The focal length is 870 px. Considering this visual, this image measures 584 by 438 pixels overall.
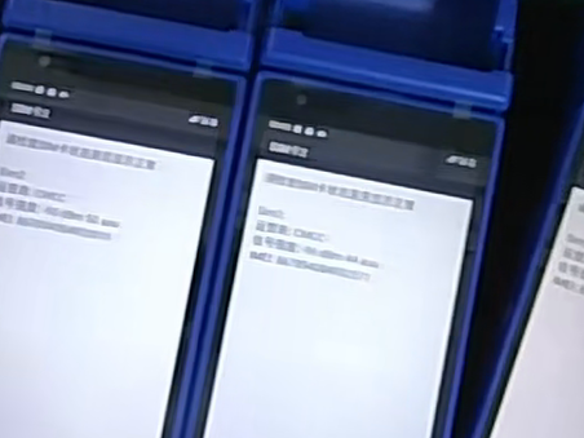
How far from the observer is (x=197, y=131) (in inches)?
10.68

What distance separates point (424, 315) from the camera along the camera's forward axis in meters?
0.274

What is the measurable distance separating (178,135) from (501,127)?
10.1 cm

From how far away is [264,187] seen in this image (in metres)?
0.273

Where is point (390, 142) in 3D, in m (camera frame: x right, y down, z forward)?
(0.031, -0.024, 0.278)

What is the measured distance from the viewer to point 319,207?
0.274 metres

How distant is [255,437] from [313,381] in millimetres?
25

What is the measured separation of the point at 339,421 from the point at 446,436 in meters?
0.033

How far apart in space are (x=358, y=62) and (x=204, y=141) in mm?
55

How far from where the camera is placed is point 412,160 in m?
0.278

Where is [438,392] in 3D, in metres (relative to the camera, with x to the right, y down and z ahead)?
(0.045, 0.053, 0.272)

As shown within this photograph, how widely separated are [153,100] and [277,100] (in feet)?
0.128

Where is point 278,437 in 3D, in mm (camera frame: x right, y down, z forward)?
(-4, 68, 268)

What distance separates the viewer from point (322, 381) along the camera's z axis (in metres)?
0.272

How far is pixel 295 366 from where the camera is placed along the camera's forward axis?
0.891ft

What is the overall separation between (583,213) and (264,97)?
10.7 cm

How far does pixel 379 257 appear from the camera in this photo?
275mm

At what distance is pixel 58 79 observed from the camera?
0.881 feet
